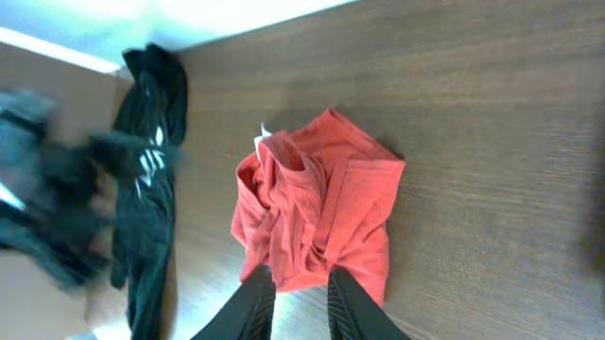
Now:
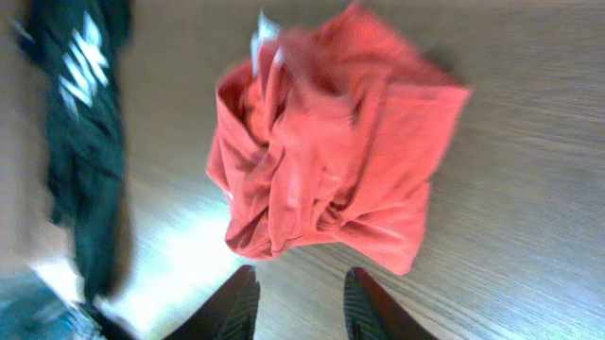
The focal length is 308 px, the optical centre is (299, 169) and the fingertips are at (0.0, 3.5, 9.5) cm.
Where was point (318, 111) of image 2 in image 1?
[292, 181]
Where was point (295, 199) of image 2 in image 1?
[286, 244]
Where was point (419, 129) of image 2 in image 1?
[368, 190]
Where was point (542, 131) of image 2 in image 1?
[458, 186]
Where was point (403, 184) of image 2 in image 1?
[360, 230]
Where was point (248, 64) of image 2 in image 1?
[255, 154]
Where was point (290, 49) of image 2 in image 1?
[277, 144]
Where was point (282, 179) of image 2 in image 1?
[278, 231]
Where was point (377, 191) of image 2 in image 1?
[343, 236]
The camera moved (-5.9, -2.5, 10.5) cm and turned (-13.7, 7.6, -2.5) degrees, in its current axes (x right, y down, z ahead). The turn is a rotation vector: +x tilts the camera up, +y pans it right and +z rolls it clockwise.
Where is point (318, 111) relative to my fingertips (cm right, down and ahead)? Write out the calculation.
Match in image 1: (292, 181)
Lens distortion: small
With the camera's turn undone = (292, 181) rotated by (13.7, -7.6, 2.5) degrees = (251, 105)
Shift in x = 251 - 318 = -67 px
Pixels from centre = 251 - 299 = -48 px
Depth = (focal length · move right - pixels from centre · move ahead) / shift = (308 · (-5.9) - (-48) · 10.5) / (-67) = (-1817.2 - (-504)) / (-67) = -1313.2 / (-67) = 19.6 cm
Right of the camera = (x - centre x) · depth / focal length = (318 - 299) · 19.6 / 308 = 1.2 cm
Down from the camera = (y - centre y) · depth / focal length = (111 - 169) · 19.6 / 308 = -3.7 cm
Offset = (right, down, depth) - fingertips = (1.2, -3.7, 19.6) - (0.0, 3.5, 9.5) = (1.2, -7.2, 10.1) cm
Would closing now pinch that exact spot? no
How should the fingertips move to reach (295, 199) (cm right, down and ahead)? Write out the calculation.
Match in image 1: (286, 244)
Lens distortion: small
With the camera's turn undone = (286, 244) rotated by (13.7, -7.6, 2.5) degrees = (244, 168)
Shift in x = 244 - 295 = -51 px
Pixels from centre = 244 - 299 = -55 px
Depth = (focal length · move right - pixels from centre · move ahead) / shift = (308 · (-5.9) - (-55) · 10.5) / (-51) = (-1817.2 - (-577.5)) / (-51) = -1239.7 / (-51) = 24.3 cm
Right of the camera = (x - centre x) · depth / focal length = (295 - 299) · 24.3 / 308 = -0.3 cm
Down from the camera = (y - centre y) · depth / focal length = (199 - 169) · 24.3 / 308 = 2.4 cm
Offset = (right, down, depth) - fingertips = (-0.3, 2.4, 24.3) - (0.0, 3.5, 9.5) = (-0.3, -1.1, 14.8) cm
Would closing now pinch that exact spot? no
